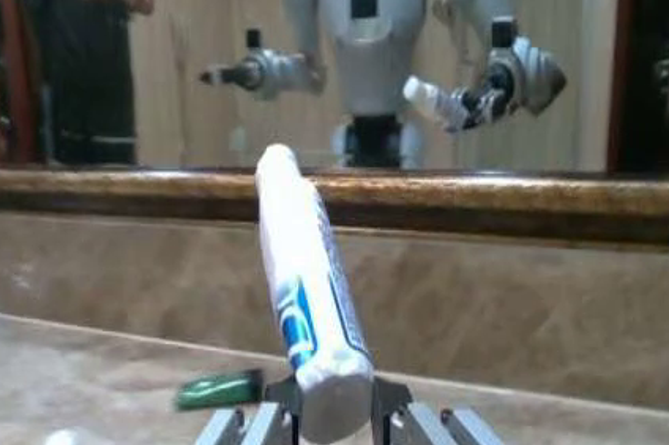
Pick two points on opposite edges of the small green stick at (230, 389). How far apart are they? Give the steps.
Actual size ≈ 9.8 cm
Edge pixels: (175, 397), (263, 385)
Size in pixels = sqrt((263 - 175)^2 + (397 - 385)^2) = 89 px
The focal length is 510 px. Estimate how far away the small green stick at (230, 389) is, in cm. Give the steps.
Distance = focal length * actual size / size in pixels = 510 * 9.8 / 89 = 56.2 cm
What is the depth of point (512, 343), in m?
0.545
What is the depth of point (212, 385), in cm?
57.1
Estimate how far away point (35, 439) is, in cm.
53.9
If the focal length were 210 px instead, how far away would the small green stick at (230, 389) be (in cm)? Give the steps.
Distance = focal length * actual size / size in pixels = 210 * 9.8 / 89 = 23.1 cm
